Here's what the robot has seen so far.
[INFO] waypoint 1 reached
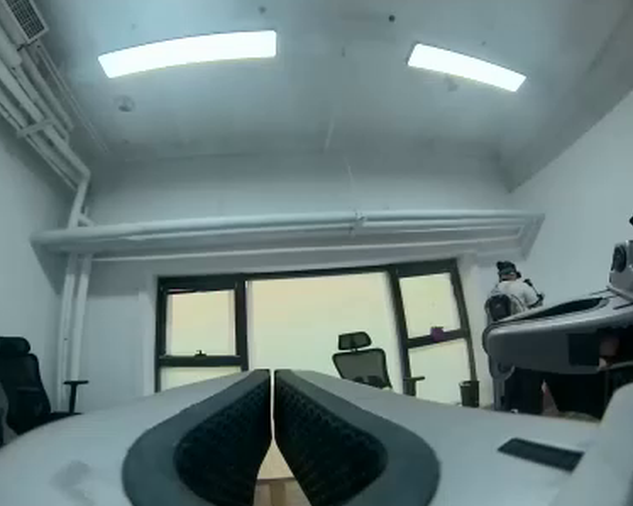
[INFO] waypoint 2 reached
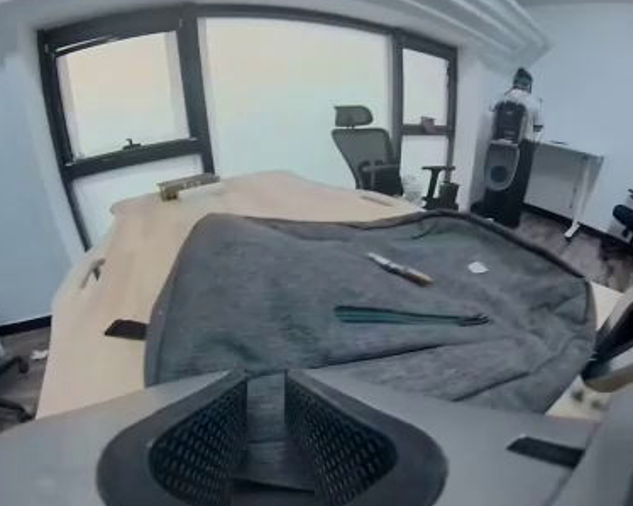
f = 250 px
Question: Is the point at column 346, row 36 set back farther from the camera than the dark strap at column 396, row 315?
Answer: yes

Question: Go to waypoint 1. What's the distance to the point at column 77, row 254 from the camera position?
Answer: roughly 6.0 feet

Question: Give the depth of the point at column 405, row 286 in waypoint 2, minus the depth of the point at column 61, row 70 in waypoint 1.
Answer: -3.0 feet

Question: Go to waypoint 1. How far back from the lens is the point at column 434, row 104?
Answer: roughly 7.9 feet

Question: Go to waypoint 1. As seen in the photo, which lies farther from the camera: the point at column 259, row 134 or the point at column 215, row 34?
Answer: the point at column 259, row 134

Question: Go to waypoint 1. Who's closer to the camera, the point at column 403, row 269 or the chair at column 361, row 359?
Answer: the chair at column 361, row 359

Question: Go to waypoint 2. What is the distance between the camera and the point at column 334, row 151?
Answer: roughly 6.3 feet

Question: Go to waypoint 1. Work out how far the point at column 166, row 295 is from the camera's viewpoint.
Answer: roughly 7.7 feet

